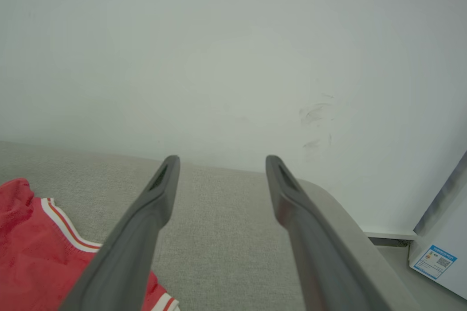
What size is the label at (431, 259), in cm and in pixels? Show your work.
Real size ≈ 8.1 cm
Edges: (424, 253), (444, 270)
Apparent size = √((444 - 424)² + (270 - 253)²) = 26 px
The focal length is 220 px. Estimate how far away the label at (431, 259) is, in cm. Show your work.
Distance = focal length · real size / apparent size = 220 · 8.1 / 26 = 68.5 cm
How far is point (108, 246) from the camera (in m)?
0.06
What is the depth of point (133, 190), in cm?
34.1
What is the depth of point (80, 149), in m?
0.63
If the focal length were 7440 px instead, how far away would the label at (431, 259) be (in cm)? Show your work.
Distance = focal length · real size / apparent size = 7440 · 8.1 / 26 = 2317.8 cm
